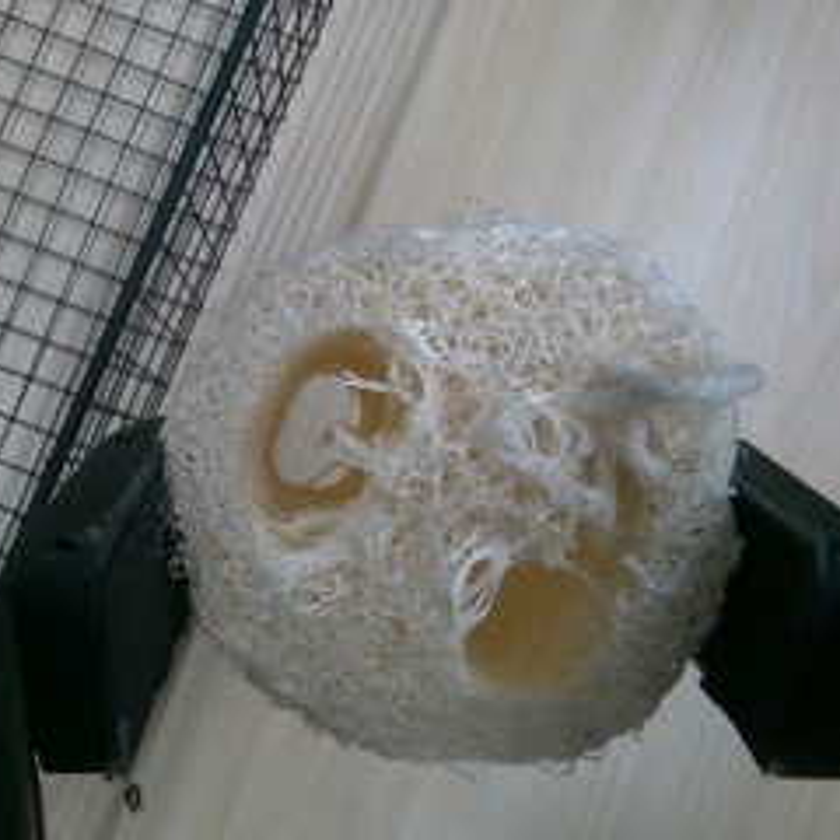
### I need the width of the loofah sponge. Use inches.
Approximately 2 inches

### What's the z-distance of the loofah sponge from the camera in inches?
Approximately 3 inches

